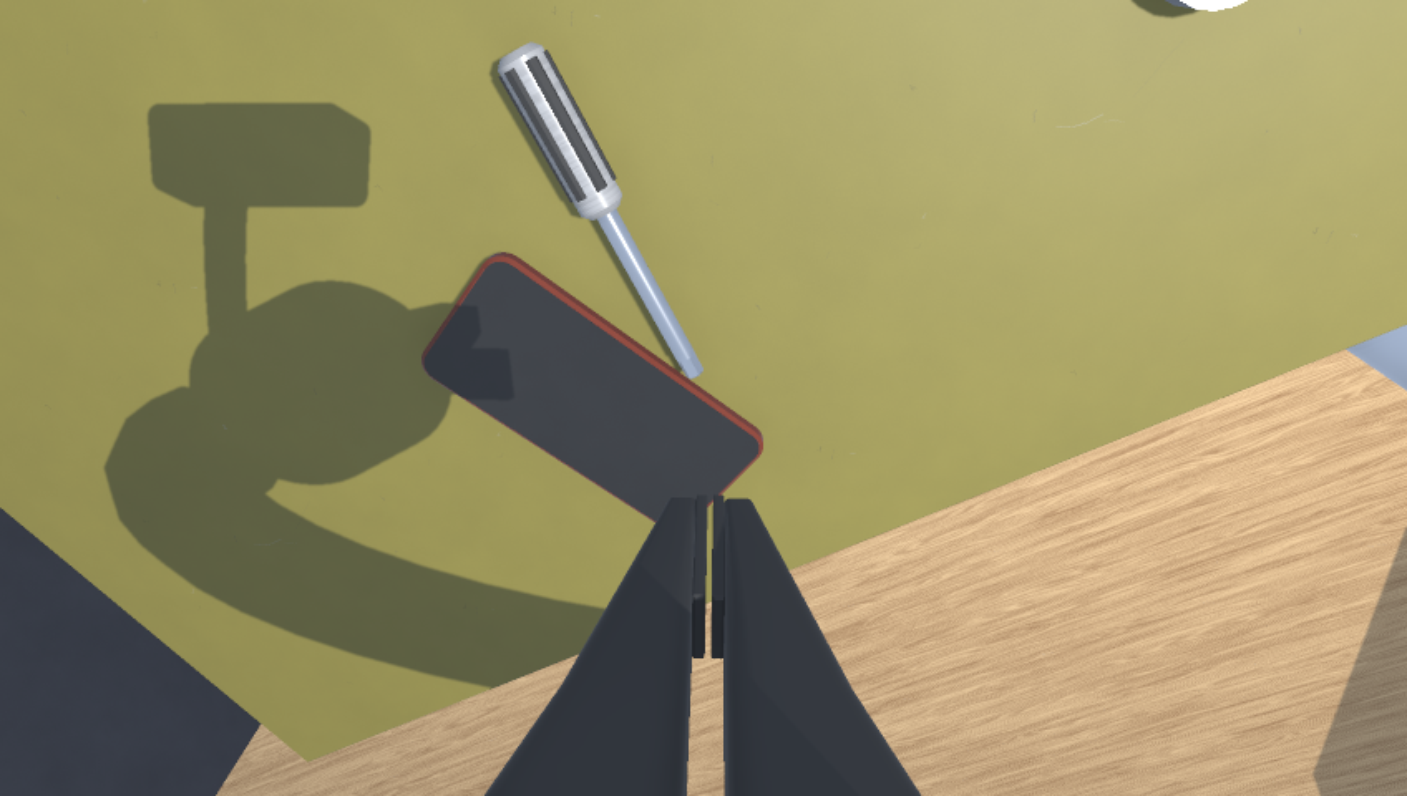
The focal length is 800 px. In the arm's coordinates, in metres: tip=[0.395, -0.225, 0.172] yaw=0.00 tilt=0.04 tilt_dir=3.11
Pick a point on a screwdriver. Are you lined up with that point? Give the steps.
Screwdriver: at (584, 176)
Going straight down, the gripper lands at: (735, 183)
Gap right in the image ≈ -0.060 m
Gap up in the image ≈ 0.007 m
Image right, in the arm's axes = (cos(yaw), sin(yaw)) = (cos(0.00), sin(0.00)) = (1.000, 0.000)
Image up, in the arm's axes = (-sin(yaw), cos(yaw)) = (0.000, 1.000)
Move = gap right × image right + gap up × image up = -0.060 × (1.000, 0.000) + 0.007 × (0.000, 1.000) = (-0.060, 0.007) m
New position = tip + move = (0.395, -0.225) + (-0.060, 0.007) = (0.335, -0.218) m
Length of the move = √((-0.060)² + 0.007²) = 0.060 m
Lined up (within 0.02 m)? 0.060 ≥ 0.02, so no
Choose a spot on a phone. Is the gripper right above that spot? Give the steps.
Phone: at (586, 390)
Going straight down, the gripper lands at: (735, 183)
Gap right in the image ≈ -0.068 m
Gap up in the image ≈ -0.097 m
Image right, in the arm's axes = (cos(yaw), sin(yaw)) = (cos(0.00), sin(0.00)) = (1.000, 0.000)
Image up, in the arm's axes = (-sin(yaw), cos(yaw)) = (0.000, 1.000)
Move = gap right × image right + gap up × image up = -0.068 × (1.000, 0.000) + (-0.097) × (0.000, 1.000) = (-0.068, -0.097) m
New position = tip + move = (0.395, -0.225) + (-0.068, -0.097) = (0.327, -0.322) m
Length of the move = √((-0.068)² + (-0.097)²) = 0.118 m
Lined up (within 0.02 m)? 0.118 ≥ 0.02, so no
